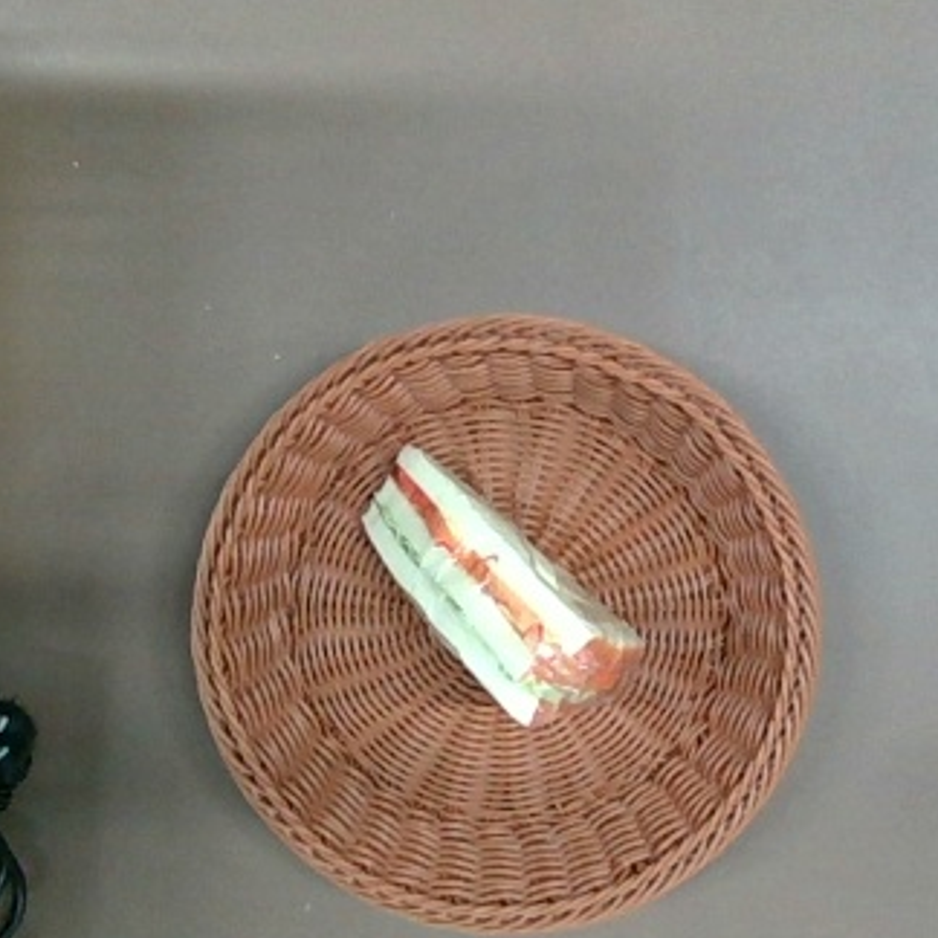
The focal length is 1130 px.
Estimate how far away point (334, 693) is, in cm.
57.1
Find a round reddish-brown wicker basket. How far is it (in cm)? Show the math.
Position in the image: (473, 820)
Endpoints: (192, 623), (817, 623)
Size in pixels = 817 - 192 = 625 px
Physical size: about 29.2 cm
Distance from the camera = focal length * physical size / size in pixels = 1130 * 29.2 / 625 = 52.8 cm
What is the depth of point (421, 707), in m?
0.571
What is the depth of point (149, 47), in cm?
55.0
